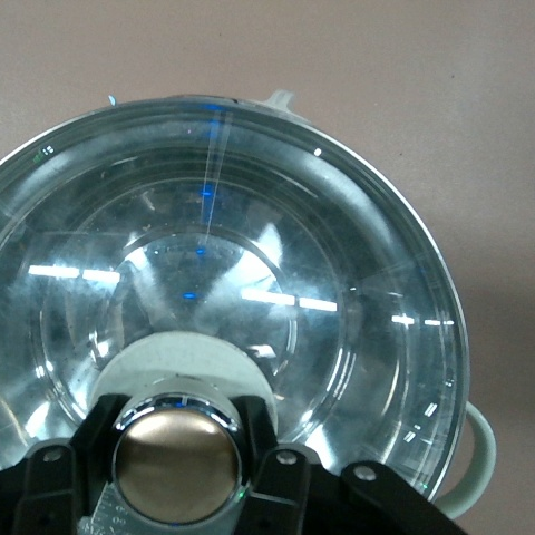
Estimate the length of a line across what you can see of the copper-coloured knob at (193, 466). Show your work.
True size ≈ 3.8 cm
Edges: (114, 466), (239, 466)
Size in the image = 239 - 114 = 125 px
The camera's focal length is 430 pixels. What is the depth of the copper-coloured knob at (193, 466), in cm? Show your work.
Distance = focal length × true size / size in the image = 430 × 3.8 / 125 = 13.1 cm
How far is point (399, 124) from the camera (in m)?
0.300
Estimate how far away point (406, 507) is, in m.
0.095
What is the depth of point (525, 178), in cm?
30.2
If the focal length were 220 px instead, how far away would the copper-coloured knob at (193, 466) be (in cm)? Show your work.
Distance = focal length × true size / size in the image = 220 × 3.8 / 125 = 6.7 cm
